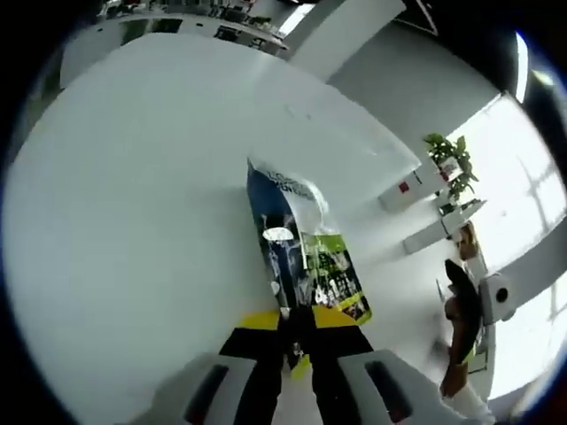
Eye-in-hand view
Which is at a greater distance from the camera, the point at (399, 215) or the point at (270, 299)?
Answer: My answer is the point at (399, 215).
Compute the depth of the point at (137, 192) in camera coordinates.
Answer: The camera is 4.1 inches from the point at (137, 192).
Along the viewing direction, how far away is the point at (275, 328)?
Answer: The point at (275, 328) sits about 3.3 inches away.
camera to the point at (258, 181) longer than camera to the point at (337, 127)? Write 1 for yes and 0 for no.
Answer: 0
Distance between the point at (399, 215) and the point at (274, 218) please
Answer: That's roughly 13.4 inches.
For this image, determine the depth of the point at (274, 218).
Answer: It's 4.5 inches away.
